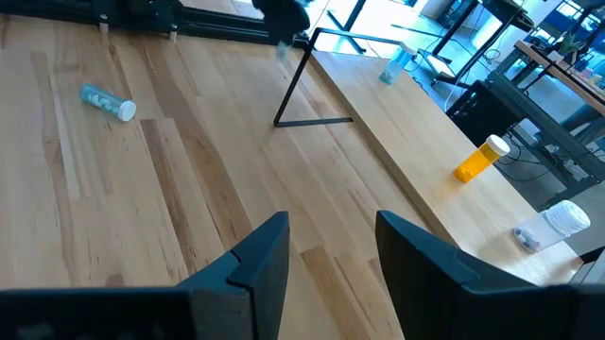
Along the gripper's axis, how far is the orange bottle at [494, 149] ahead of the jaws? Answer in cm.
23.0 cm.

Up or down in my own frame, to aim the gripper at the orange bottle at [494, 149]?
Down.

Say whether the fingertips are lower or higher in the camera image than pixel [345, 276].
Higher.

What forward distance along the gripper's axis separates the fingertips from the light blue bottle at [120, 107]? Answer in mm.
298 mm.

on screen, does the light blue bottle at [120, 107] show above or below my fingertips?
Above.

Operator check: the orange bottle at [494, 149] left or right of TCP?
Right.

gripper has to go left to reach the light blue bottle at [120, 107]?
Yes.

